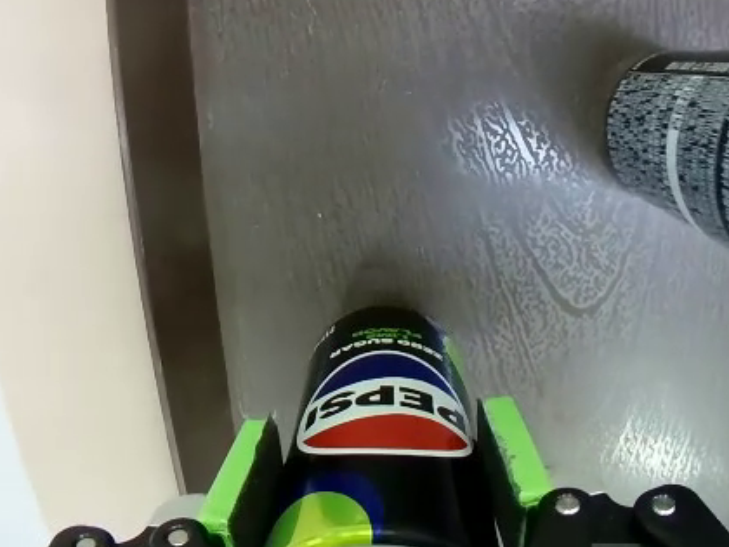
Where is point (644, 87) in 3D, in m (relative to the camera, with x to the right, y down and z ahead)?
(0.084, -0.054, 0.169)

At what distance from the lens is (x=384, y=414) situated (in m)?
0.150

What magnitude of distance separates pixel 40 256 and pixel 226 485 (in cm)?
14.9

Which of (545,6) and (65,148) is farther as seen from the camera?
(65,148)

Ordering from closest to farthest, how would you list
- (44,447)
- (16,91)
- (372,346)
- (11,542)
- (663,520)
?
(663,520)
(372,346)
(16,91)
(44,447)
(11,542)

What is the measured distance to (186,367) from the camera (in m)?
0.221

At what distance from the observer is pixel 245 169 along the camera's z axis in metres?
0.212

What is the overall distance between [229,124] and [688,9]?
0.167 m

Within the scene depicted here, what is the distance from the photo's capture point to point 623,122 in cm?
18.2

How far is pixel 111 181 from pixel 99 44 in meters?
0.050

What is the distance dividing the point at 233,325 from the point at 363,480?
0.381ft

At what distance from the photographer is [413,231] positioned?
0.713 feet

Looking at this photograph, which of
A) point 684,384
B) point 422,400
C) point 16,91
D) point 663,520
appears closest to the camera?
point 663,520

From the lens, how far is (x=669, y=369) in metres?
0.233

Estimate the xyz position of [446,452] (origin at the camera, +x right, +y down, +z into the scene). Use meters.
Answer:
(0.019, 0.041, 0.142)

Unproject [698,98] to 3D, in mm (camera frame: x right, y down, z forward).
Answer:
(81, -41, 134)

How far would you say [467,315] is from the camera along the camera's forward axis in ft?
0.745

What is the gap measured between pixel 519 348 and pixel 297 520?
131 mm

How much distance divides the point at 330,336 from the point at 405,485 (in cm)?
7.9

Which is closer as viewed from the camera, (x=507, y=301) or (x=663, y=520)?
(x=663, y=520)

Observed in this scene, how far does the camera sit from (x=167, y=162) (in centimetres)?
20.0

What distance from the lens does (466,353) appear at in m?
0.232

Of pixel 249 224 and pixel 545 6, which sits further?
pixel 249 224
